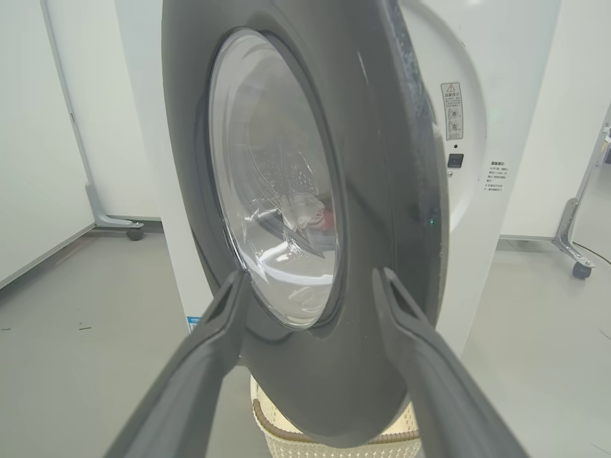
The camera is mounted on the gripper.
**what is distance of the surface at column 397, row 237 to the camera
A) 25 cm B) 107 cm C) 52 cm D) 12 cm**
D)

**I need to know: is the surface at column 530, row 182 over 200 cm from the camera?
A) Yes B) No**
B)

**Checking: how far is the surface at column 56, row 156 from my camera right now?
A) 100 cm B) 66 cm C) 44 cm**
A)

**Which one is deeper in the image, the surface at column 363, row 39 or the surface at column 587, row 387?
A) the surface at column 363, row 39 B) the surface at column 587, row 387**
B)

